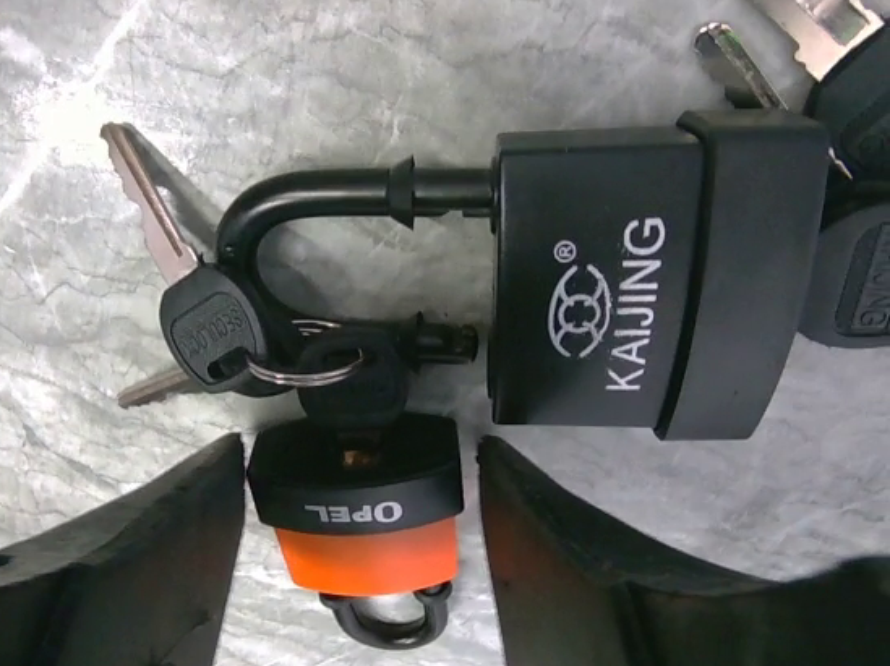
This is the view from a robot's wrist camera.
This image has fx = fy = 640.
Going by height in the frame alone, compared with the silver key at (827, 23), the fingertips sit lower.
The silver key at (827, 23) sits 0.117 metres from the gripper's fingertips.
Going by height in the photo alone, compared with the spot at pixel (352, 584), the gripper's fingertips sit higher.
